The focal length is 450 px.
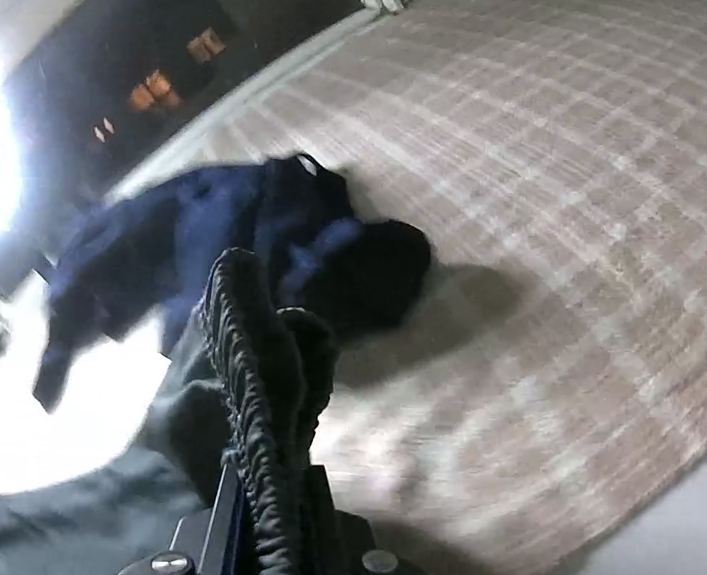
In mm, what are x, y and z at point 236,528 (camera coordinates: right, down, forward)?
(-24, 50, 82)

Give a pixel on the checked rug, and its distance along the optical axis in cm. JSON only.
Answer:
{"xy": [601, 181], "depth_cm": 23.2}

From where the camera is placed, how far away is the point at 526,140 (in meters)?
0.28

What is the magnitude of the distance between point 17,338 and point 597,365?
781 mm

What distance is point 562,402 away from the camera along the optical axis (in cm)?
17.0

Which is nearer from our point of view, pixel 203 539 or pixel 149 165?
pixel 203 539

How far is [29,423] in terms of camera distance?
1.264ft

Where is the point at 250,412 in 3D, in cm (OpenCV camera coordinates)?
(-2.4, 3.0, 10.1)

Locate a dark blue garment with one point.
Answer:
(237, 239)

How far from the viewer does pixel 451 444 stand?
0.18 meters

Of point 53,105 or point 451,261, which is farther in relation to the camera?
point 53,105

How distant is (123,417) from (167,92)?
1.625 ft

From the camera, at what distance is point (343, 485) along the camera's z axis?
192 mm

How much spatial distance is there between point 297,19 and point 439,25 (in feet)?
0.73

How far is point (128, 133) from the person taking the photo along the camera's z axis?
0.59 metres

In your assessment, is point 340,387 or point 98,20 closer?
point 340,387

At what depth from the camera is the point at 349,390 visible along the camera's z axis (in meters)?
0.23

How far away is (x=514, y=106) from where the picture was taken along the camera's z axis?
315 millimetres

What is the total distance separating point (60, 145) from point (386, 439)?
641 mm
